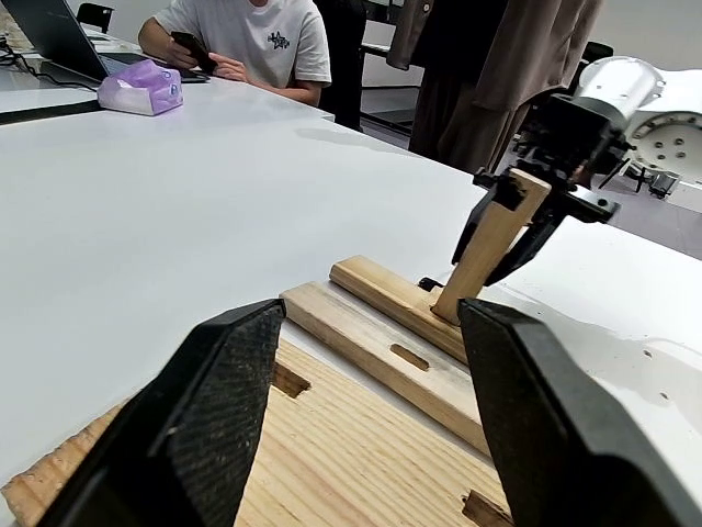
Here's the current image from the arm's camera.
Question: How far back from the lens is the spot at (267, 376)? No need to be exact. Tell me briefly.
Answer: 9 cm, roughly.

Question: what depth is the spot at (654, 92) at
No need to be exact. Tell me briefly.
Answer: Around 25 cm.

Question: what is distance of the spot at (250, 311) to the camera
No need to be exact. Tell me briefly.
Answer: Close to 8 cm.

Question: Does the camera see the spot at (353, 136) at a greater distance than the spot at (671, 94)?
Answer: yes

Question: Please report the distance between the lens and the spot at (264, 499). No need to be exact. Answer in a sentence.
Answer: I'd say 14 cm.

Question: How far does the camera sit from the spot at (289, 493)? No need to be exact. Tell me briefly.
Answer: Looks like 15 cm.

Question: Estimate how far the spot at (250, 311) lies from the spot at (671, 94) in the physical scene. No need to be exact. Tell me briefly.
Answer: About 34 cm.

